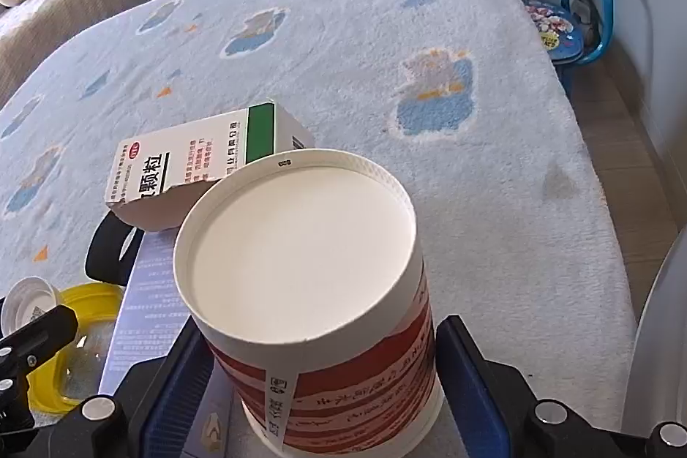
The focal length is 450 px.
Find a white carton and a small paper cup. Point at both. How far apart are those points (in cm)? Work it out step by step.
White carton: pixel (164, 170), depth ≈ 17.6 cm
Small paper cup: pixel (298, 259), depth ≈ 9.1 cm
Offset across the image ≈ 6.6 cm
Depth offset = 17.6 - 9.1 = 8.5 cm
Straight-line distance = √(offset across the image² + depth offset²) = √(6.6² + 8.5²) = 10.8 cm
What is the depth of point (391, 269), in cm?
8.3
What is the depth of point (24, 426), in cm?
11.3
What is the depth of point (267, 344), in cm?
7.9
